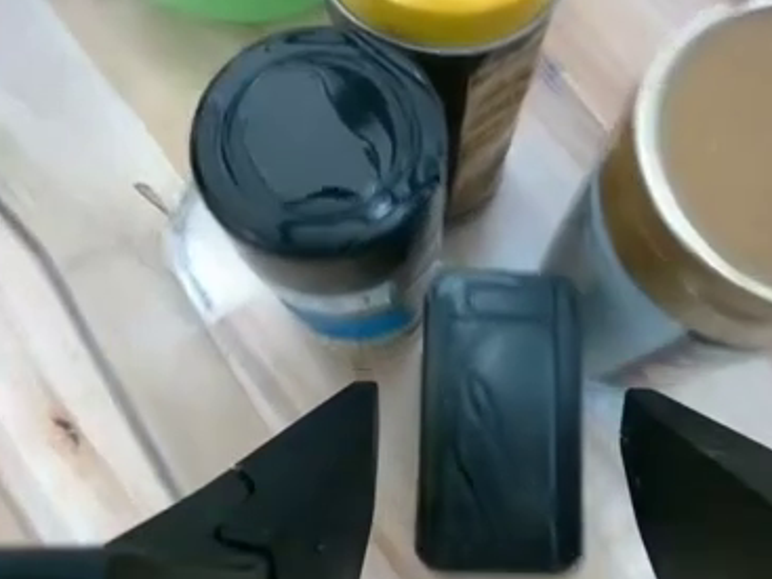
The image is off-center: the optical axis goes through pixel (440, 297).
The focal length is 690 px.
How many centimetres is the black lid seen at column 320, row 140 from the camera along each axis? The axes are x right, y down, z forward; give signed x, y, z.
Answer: (-2.0, -2.7, 11.7)
